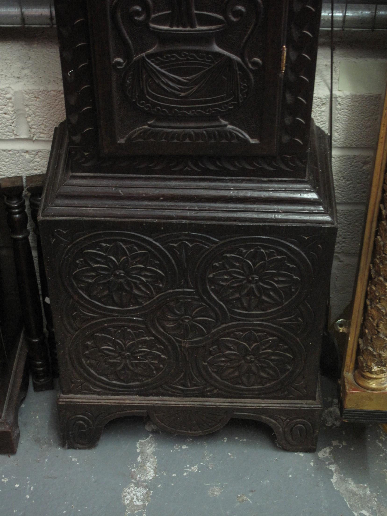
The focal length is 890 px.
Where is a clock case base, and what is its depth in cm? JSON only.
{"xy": [189, 417], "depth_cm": 177.8}
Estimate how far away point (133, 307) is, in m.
1.655
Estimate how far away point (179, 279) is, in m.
1.620
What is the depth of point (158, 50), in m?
1.462
